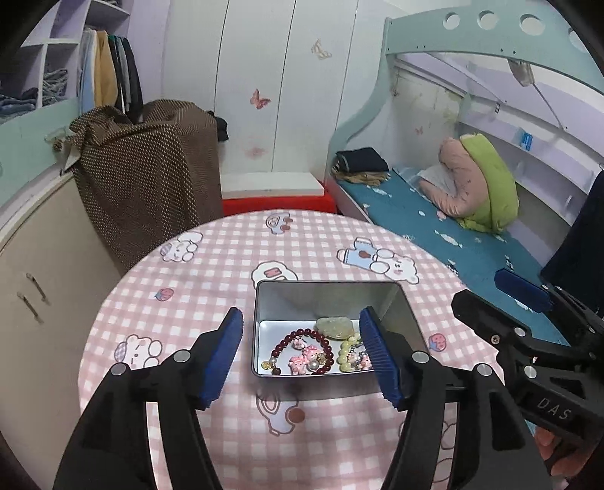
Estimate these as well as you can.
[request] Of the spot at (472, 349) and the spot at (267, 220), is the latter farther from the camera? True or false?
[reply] True.
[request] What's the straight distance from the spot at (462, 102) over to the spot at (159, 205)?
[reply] 229.5 centimeters.
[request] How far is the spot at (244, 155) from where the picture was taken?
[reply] 140.6 centimeters.
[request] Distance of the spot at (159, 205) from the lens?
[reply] 67.4 centimeters.
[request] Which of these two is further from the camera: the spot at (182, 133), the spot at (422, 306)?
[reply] The spot at (182, 133).
